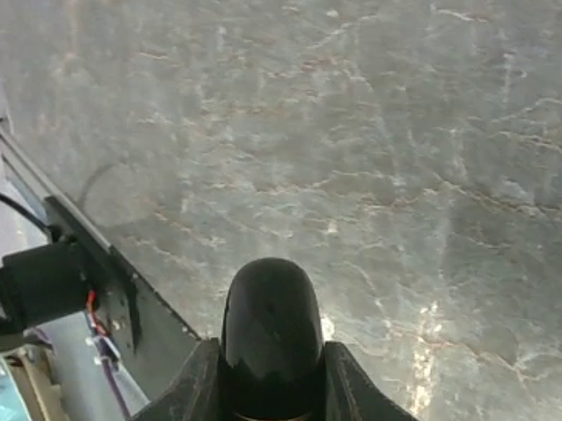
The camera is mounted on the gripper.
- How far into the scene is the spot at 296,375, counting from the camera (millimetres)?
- 124 millimetres
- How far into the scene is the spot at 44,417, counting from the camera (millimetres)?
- 777 millimetres
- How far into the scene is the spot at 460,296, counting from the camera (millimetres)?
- 178 millimetres
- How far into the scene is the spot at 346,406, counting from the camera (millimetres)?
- 98 millimetres
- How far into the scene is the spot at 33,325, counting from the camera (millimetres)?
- 474 millimetres
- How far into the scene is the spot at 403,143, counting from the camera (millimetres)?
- 184 millimetres
